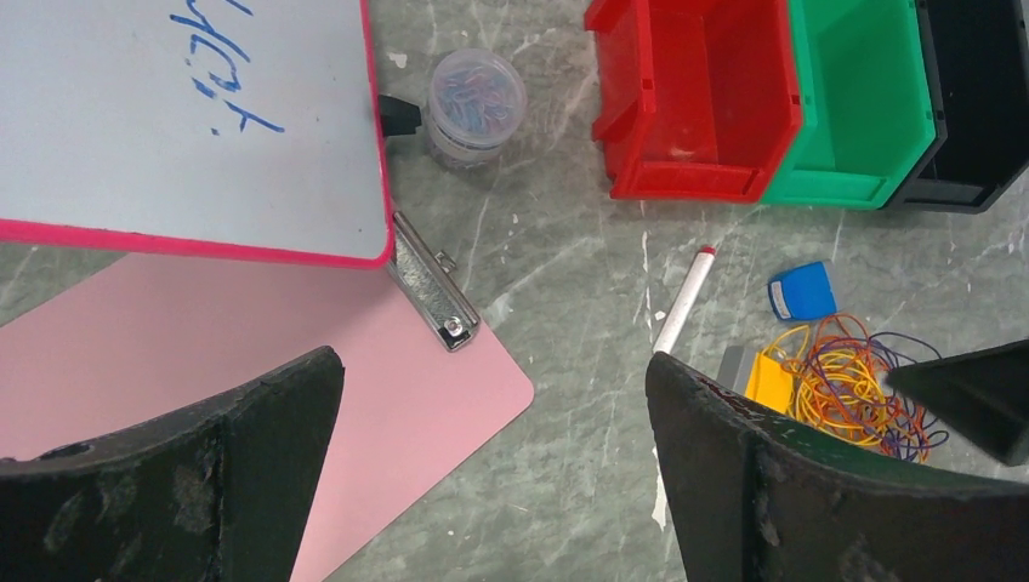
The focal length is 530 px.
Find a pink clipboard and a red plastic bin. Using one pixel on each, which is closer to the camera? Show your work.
Pink clipboard: at (176, 326), depth ~ 30.1 cm
Red plastic bin: at (698, 121), depth ~ 42.2 cm
Compare the depths: 30.1 < 42.2
Closer: pink clipboard
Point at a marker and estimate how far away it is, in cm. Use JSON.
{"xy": [705, 257], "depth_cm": 39.6}
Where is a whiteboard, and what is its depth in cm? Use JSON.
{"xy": [191, 120], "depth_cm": 20.2}
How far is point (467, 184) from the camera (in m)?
0.362
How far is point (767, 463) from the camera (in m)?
0.078
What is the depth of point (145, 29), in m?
0.189
